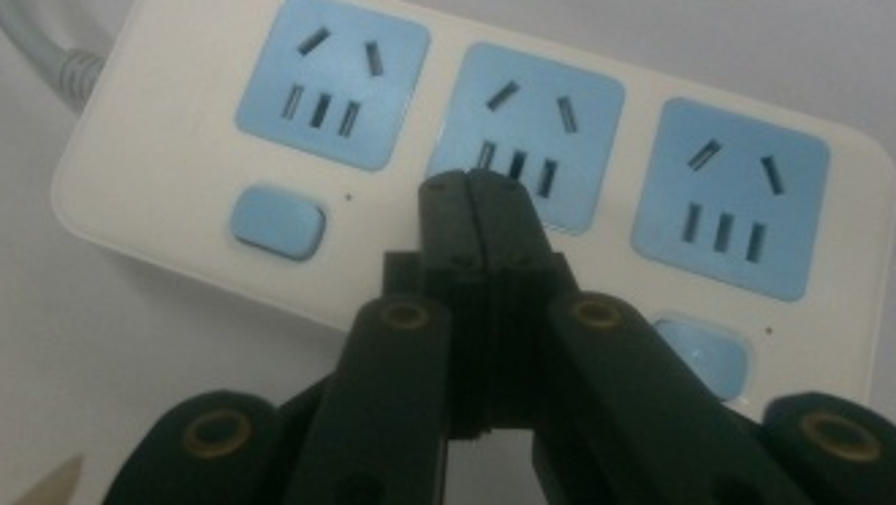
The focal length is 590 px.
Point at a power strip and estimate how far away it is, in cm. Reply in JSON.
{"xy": [297, 90], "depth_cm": 12.5}
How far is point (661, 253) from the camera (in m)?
0.114
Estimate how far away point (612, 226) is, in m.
0.116
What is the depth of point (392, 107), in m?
0.123
